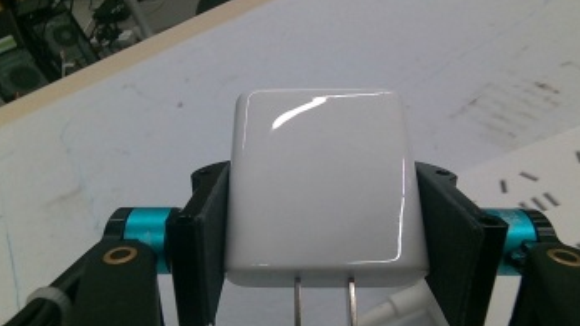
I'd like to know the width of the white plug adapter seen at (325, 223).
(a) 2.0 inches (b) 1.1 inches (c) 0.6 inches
a
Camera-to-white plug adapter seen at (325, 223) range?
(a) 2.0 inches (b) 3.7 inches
b
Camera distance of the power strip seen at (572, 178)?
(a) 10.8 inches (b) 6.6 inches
b
